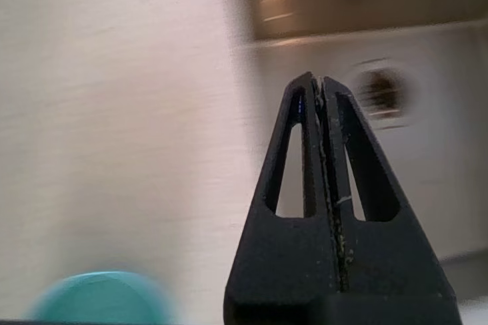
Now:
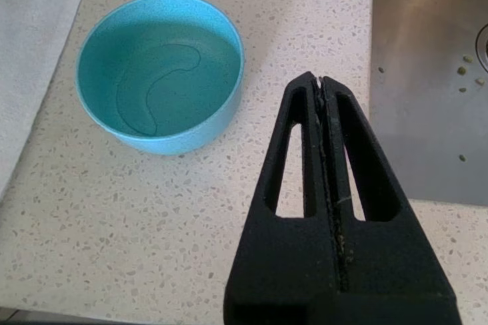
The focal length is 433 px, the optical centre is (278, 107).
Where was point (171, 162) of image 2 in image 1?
out of view
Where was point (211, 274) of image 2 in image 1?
out of view
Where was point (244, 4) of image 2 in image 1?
[151, 209]
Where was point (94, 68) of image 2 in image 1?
out of view
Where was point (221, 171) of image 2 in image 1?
out of view
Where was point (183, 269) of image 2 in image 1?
out of view
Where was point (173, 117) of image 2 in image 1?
out of view
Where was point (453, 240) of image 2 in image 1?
out of view
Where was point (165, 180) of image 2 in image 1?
out of view
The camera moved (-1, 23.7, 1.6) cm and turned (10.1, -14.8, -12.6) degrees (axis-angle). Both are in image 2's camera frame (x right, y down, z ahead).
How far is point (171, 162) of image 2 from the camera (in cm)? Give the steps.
Same point in image 1: out of view, so can't triangulate
Depth by eye ≈ 31.9 cm
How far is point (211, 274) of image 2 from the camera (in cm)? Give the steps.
Same point in image 1: out of view, so can't triangulate
Depth by eye ≈ 28.6 cm
